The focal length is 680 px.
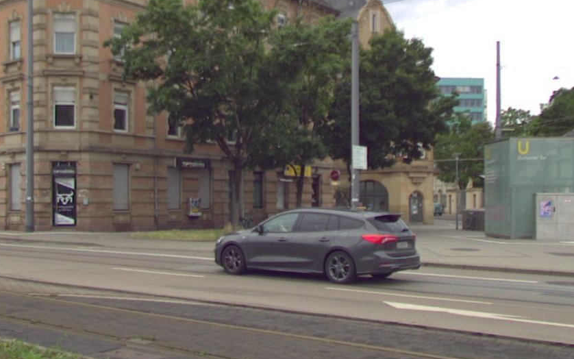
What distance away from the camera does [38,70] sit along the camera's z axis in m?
32.5

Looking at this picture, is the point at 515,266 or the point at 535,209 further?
the point at 535,209

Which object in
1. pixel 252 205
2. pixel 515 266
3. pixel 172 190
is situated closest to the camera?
pixel 515 266

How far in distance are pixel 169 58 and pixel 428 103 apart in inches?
584

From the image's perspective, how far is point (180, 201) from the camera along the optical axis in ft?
126

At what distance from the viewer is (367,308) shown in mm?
10002

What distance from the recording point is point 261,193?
147 ft

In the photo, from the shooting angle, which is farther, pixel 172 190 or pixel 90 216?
pixel 172 190

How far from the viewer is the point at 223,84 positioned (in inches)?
1048

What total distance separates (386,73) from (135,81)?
14793 millimetres

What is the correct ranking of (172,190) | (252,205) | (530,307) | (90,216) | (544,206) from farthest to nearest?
(252,205) → (172,190) → (90,216) → (544,206) → (530,307)

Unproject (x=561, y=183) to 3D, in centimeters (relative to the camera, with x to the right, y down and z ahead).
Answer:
(1104, 17, 2897)

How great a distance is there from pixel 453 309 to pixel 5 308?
21.1 feet

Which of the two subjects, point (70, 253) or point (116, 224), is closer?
point (70, 253)

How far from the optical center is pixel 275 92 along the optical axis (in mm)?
29048

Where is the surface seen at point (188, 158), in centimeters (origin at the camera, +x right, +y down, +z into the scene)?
(-563, -114, 3857)

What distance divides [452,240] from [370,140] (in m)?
24.7

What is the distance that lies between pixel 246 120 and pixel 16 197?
1305 cm

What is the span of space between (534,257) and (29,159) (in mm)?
22601

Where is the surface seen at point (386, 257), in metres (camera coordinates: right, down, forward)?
(1.80, 1.40, 12.76)

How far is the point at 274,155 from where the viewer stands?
34120 millimetres

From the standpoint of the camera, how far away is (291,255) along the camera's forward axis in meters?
13.9

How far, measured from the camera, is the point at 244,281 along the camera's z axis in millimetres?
13587
